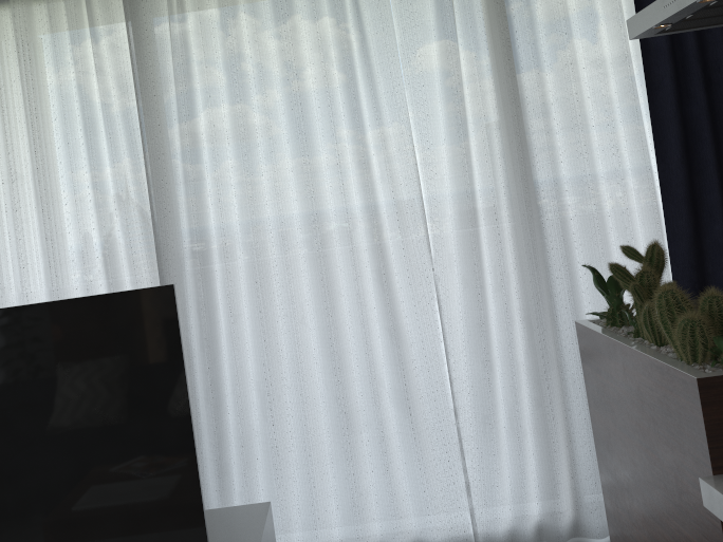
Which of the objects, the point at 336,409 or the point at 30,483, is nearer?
the point at 30,483

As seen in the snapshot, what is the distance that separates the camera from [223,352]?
385cm

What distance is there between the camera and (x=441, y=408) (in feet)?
12.6

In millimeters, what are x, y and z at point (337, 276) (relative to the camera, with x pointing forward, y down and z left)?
(3839, 20, 98)

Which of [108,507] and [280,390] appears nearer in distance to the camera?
[108,507]

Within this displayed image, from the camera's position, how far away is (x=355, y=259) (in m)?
3.79

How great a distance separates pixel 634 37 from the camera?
108 inches

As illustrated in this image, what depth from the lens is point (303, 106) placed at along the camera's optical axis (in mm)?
3733

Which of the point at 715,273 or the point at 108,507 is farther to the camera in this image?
the point at 715,273

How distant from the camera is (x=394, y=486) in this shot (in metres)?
3.86

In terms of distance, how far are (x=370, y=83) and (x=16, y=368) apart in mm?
1879

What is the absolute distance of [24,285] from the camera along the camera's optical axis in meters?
3.80

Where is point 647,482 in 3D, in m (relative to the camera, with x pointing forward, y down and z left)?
(2.60, 0.55, -0.75)

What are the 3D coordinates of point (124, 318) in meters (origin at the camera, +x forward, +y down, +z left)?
(2.47, 0.13, 0.63)

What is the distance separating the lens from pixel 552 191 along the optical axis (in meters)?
3.80

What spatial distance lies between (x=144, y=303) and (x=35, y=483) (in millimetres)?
552

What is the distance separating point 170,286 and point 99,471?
519 mm

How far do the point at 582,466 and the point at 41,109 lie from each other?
8.60ft

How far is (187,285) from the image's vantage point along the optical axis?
12.6 feet

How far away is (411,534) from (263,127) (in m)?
1.73

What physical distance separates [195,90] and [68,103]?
0.54m
